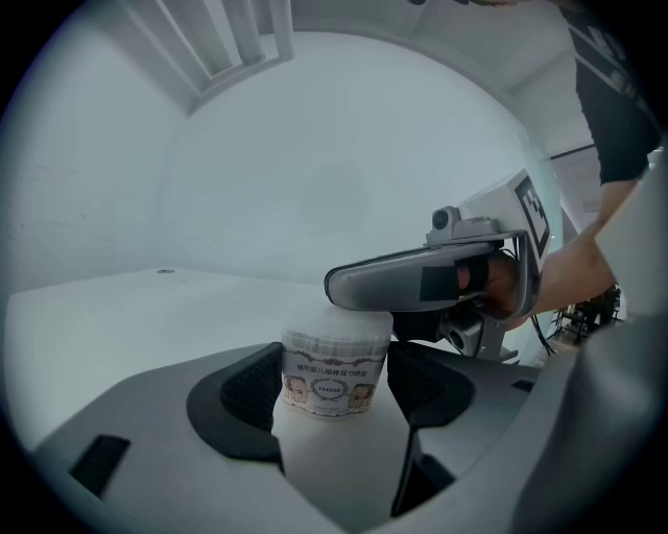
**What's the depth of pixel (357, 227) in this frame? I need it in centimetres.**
58.2 cm

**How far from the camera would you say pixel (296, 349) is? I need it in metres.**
0.077 m

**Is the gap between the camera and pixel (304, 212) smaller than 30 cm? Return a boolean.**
False

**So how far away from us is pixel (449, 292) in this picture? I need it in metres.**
0.072 m

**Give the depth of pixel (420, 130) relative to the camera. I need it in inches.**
22.3 in

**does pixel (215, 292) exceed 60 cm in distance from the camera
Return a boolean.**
False

